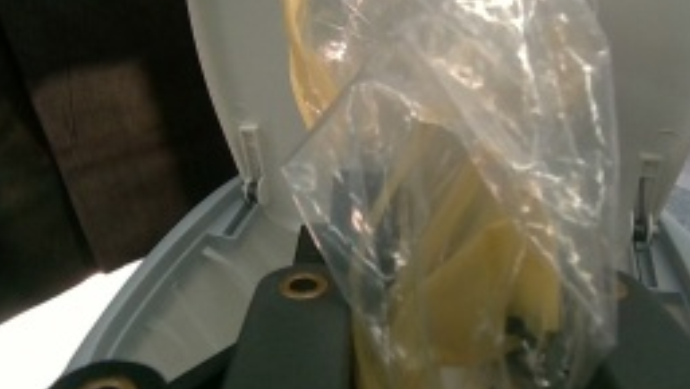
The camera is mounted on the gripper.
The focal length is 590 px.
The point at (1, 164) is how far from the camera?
approximately 1024 millimetres

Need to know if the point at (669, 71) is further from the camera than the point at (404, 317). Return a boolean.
true

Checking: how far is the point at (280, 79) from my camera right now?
approximately 211 millimetres

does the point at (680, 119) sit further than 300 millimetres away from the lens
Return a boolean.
false

